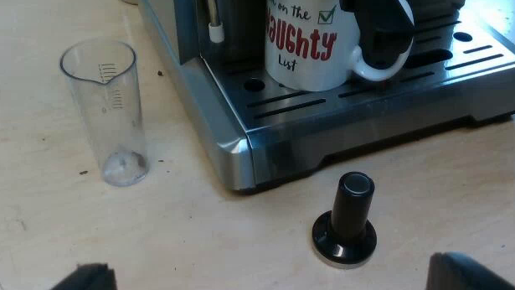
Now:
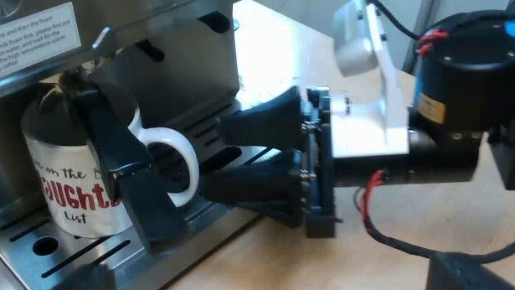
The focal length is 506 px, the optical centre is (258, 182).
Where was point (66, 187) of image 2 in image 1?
[290, 27]
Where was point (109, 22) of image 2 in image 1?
out of view
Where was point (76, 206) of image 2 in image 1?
[291, 50]
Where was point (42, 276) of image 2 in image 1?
[246, 105]
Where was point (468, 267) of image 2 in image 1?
on the gripper
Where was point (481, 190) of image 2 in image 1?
out of view
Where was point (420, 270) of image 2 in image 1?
out of view
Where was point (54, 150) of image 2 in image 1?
out of view
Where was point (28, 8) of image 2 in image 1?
out of view
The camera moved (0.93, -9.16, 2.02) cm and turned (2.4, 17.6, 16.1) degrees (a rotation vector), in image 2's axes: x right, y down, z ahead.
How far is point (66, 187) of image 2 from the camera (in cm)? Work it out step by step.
Match in image 1: (290, 27)
Lens distortion: small
With the camera's turn undone = (290, 27) rotated by (-2.4, -17.6, -16.1) degrees = (91, 63)
Parallax in y = 63 - 187 = -124 px
Pixels from centre = 63 - 182 = -119 px
Depth = (focal length · move down - pixels from centre · move ahead) / parallax = (506 · (-9.16) - (-119) · 2.02) / (-124) = (-4634.96 - (-240.38)) / (-124) = -4394.58 / (-124) = 35.4 cm
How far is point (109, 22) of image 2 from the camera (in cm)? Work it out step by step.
Match in image 1: out of view, so can't triangulate
Depth by eye ≈ 26.5 cm
